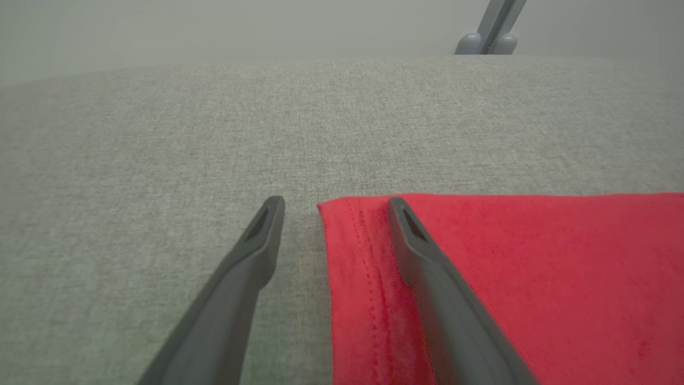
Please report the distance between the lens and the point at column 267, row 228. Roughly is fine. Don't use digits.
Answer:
Eighty-five millimetres.
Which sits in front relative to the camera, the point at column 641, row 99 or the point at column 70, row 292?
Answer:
The point at column 70, row 292.
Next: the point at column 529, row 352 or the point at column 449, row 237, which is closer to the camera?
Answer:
The point at column 529, row 352.
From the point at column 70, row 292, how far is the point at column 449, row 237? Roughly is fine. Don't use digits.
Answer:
One hundred fifty-three millimetres.
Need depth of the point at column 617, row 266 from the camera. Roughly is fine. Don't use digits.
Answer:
One hundred five millimetres.
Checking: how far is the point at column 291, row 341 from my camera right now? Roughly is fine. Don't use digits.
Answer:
Ninety-five millimetres.
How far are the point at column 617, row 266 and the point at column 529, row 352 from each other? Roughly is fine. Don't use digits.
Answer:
Fifty-eight millimetres.
